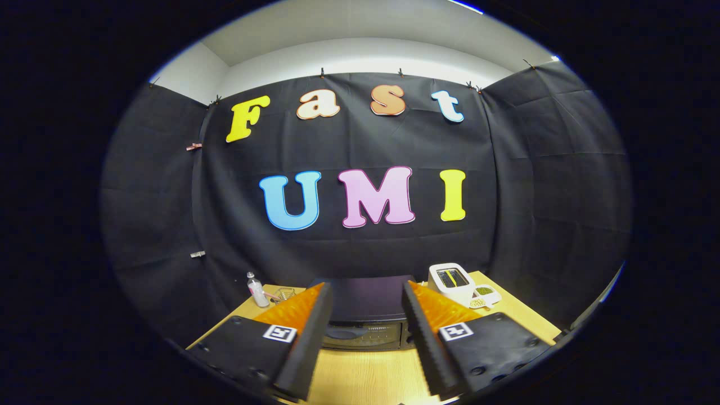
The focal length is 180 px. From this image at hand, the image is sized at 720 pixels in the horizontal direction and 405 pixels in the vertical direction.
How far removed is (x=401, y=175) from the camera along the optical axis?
0.88 metres

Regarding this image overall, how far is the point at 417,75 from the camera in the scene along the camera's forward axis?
33.04 inches

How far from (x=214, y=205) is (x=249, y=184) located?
0.27 metres

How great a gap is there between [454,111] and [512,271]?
1.20 meters

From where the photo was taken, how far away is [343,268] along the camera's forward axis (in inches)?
34.73

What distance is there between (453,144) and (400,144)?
1.054 ft

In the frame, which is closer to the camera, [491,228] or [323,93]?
[323,93]

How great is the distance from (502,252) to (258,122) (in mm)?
1690

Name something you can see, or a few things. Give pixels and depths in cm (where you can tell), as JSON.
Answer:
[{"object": "tabletop", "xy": [365, 377]}, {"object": "small clear bottle", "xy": [257, 290]}, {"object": "oven", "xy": [365, 314], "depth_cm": 34.7}, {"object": "small white dish", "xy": [484, 295], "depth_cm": 51.9}, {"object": "small wire basket", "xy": [286, 293]}]

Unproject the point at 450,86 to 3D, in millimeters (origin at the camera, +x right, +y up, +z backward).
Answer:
(574, 959, -867)

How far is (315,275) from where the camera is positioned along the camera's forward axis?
2.858 feet

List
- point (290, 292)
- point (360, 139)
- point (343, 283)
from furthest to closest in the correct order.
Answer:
point (360, 139) → point (290, 292) → point (343, 283)

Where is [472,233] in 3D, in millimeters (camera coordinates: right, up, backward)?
(614, -157, -927)

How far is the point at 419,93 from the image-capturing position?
855mm

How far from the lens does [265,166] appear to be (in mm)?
819

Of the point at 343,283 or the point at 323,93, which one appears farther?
the point at 323,93

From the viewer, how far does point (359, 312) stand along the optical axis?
0.36 meters

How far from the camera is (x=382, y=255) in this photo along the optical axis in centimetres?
89.3
